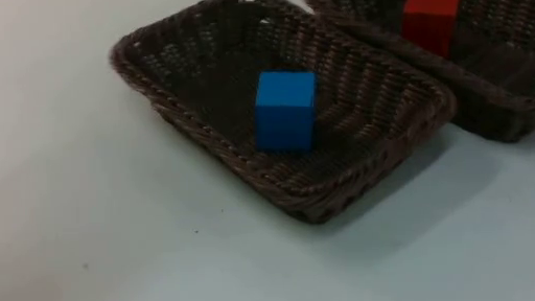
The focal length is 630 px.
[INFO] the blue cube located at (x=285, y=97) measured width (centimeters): 5.0
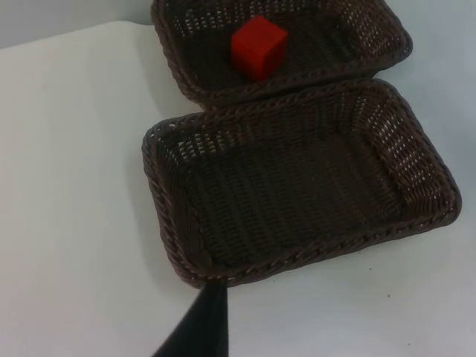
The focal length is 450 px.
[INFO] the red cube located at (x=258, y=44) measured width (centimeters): 7.0
